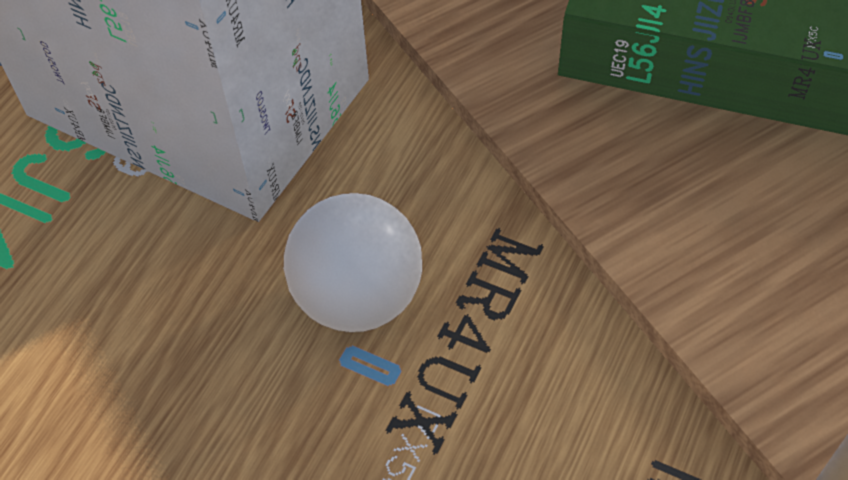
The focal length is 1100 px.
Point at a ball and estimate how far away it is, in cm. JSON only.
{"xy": [353, 262], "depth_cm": 29.6}
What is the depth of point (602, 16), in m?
0.347
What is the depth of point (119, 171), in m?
0.363
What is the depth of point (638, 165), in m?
0.348
